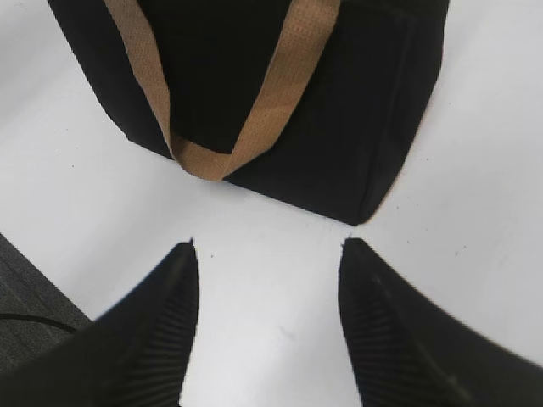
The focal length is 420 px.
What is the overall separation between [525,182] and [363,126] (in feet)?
0.600

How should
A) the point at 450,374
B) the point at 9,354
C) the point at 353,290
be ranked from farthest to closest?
1. the point at 9,354
2. the point at 353,290
3. the point at 450,374

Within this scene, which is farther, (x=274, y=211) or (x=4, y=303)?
(x=4, y=303)

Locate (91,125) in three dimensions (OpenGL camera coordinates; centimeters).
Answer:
(-18.3, 6.2, -42.0)

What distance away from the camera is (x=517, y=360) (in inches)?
2.63

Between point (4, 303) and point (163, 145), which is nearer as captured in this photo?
point (163, 145)

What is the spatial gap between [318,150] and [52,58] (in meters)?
0.341

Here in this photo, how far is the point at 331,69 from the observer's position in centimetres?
23.0

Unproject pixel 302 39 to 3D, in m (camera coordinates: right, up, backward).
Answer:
(0.015, 0.078, -0.219)

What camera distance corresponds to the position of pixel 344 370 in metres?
0.308

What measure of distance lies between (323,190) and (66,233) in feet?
0.784

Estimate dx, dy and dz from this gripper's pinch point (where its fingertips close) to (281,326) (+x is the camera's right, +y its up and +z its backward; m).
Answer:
(0.007, -0.083, -0.205)

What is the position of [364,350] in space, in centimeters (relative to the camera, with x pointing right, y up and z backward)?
(2.1, -3.8, -9.7)

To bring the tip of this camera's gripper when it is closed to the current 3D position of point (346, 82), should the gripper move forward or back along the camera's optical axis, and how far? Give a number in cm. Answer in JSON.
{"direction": "forward", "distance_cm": 11.1}

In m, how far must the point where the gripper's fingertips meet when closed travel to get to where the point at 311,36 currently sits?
0.143

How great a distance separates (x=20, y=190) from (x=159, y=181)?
0.451ft

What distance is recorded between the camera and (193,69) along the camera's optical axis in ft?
0.888

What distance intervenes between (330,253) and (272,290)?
56mm

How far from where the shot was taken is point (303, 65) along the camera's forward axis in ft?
0.759

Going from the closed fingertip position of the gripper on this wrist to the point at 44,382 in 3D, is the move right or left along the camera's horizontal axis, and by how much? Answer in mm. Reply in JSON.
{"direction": "left", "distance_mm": 31}

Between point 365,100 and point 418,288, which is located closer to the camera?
point 365,100

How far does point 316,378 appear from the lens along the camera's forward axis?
1.013 ft

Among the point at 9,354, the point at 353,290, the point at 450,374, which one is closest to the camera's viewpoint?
the point at 450,374

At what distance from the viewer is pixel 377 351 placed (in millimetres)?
88

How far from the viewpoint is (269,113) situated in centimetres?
26.7

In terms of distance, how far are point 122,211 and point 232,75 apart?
7.44 inches

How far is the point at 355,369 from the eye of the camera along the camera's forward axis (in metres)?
0.105
